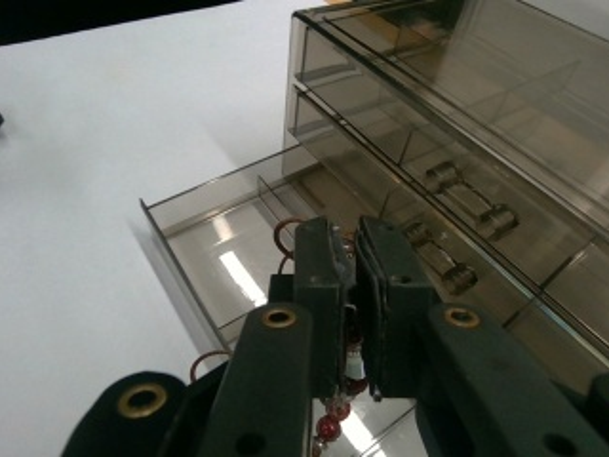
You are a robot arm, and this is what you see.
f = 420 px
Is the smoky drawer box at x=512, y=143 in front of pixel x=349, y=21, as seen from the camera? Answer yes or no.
yes

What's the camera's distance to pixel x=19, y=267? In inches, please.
8.4 in

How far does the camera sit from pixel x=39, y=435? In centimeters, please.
16.6 cm

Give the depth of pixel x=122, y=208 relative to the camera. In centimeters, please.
24.3 cm

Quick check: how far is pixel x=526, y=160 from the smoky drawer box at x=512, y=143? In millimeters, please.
9 mm

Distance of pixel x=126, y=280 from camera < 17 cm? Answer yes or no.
no

